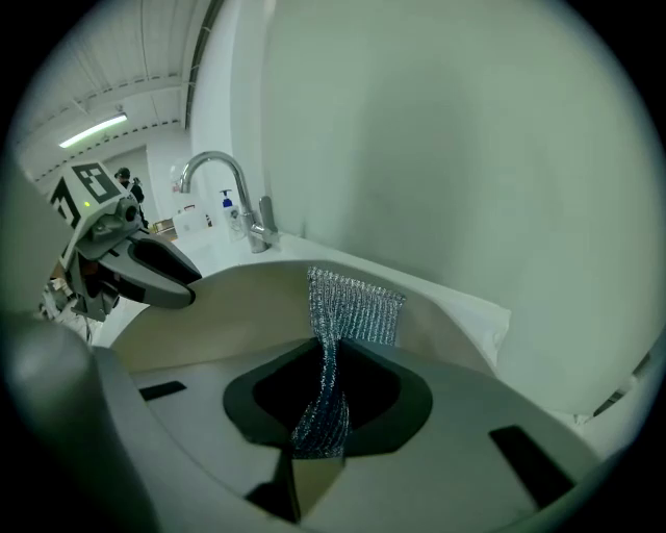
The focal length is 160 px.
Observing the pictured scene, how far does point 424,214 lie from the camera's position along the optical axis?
0.258m

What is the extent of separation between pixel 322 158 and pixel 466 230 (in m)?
0.365

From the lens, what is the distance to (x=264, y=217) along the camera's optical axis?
32.0 cm

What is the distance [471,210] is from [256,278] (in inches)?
12.97

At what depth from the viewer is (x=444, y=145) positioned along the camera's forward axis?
186 mm

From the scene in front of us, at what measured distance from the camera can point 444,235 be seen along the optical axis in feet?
0.791

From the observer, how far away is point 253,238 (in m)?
0.377

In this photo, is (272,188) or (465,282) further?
(272,188)

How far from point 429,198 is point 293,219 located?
0.425 m

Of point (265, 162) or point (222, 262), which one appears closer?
point (222, 262)

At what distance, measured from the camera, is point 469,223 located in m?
0.203

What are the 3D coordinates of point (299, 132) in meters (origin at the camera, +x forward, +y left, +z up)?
(0.371, 0.100, 0.381)

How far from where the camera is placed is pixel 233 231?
0.469m

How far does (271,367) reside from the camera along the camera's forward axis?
0.199ft

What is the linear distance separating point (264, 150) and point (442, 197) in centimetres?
62.3

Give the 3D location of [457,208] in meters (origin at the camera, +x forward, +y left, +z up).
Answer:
(0.212, -0.203, 0.092)

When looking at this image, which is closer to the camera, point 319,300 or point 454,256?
point 319,300
